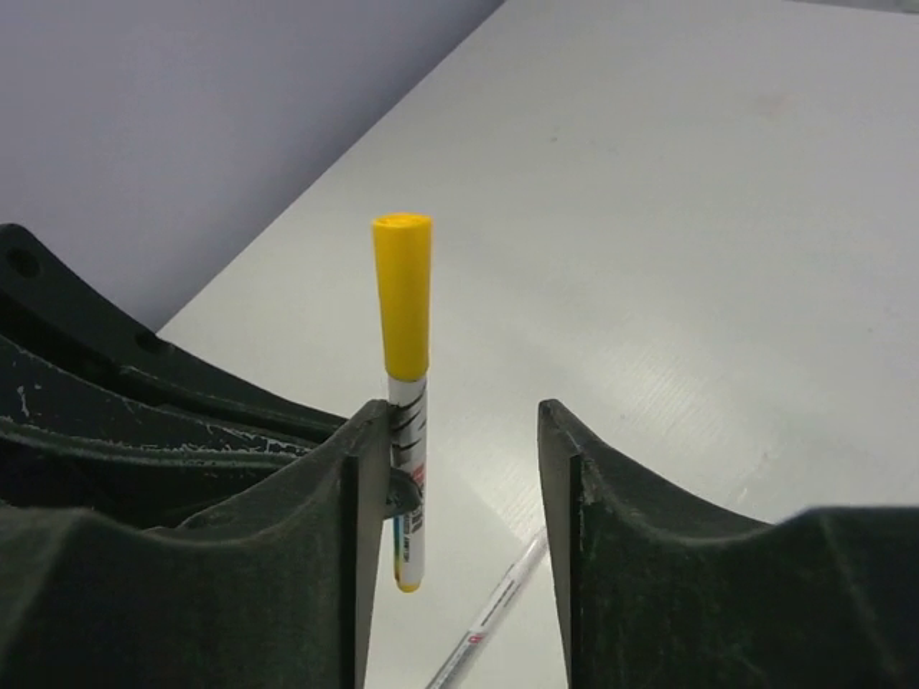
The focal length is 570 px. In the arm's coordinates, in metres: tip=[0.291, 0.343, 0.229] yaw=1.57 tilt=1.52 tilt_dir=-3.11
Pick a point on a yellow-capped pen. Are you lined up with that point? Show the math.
Yellow-capped pen: at (399, 233)
Going straight down, the gripper lands at: (464, 411)
Error right in the picture ≈ 0.009 m (as if seen from straight overhead; perspective puts the point's pixel left of the landing spot)
Error up in the picture ≈ 0.012 m
Picture right, in the arm's axes = (cos(yaw), sin(yaw)) = (cos(1.57), sin(1.57)) = (0.001, 1.000)
Picture up, in the arm's axes = (-sin(yaw), cos(yaw)) = (-1.000, 0.001)
Move = error right · picture right + error up · picture up = 0.009 · (0.001, 1.000) + 0.012 · (-1.000, 0.001) = (-0.012, 0.009) m
Target = tip + move = (0.291, 0.343) + (-0.012, 0.009) = (0.279, 0.352) m
Distance to move = √((-0.012)² + 0.009²) = 0.015 m
Lined up (within 0.02 m)? 0.015 < 0.02, so yes
